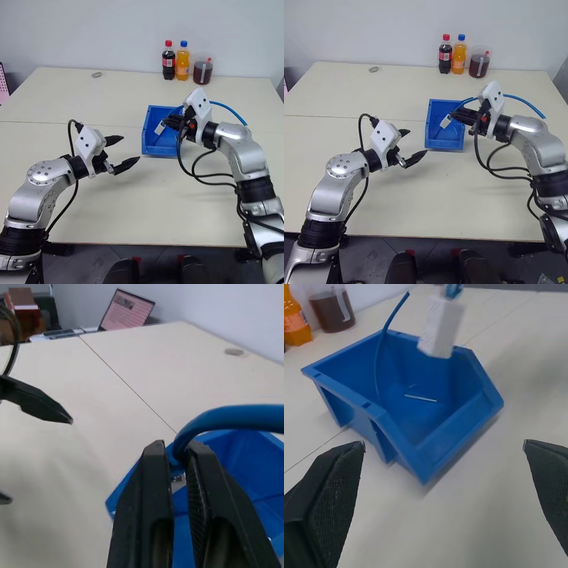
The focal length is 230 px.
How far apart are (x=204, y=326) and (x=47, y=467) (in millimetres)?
650

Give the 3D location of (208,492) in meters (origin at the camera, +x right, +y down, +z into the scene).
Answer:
(0.018, 0.018, 0.063)

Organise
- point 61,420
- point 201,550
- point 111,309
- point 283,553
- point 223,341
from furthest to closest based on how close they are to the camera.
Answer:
1. point 111,309
2. point 223,341
3. point 61,420
4. point 283,553
5. point 201,550

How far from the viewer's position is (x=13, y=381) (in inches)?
8.04

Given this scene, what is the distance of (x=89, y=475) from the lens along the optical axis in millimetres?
286

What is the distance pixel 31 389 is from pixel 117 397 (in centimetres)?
22.9

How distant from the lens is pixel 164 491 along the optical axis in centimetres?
6.4

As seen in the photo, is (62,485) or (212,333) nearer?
(62,485)

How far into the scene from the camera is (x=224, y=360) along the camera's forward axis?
1.891 feet

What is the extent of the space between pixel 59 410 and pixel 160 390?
10.83 inches

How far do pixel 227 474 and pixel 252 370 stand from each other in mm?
541

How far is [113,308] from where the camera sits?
43.11 inches

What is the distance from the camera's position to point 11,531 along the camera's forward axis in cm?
23.0

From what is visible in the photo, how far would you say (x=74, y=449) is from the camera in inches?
12.64

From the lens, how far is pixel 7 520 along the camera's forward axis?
0.782 feet

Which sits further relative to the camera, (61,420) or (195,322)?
(195,322)

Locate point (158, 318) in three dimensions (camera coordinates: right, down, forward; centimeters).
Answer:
(6.5, -40.8, 88.0)

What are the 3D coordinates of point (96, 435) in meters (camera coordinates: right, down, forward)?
(-0.065, 0.015, 0.343)

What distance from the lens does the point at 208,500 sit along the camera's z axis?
0.061 metres

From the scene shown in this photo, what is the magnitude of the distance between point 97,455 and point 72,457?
32 millimetres

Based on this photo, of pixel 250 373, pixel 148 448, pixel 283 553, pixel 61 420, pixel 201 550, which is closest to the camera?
pixel 201 550

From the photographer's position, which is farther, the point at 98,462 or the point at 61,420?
the point at 98,462

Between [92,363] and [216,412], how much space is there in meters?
0.521
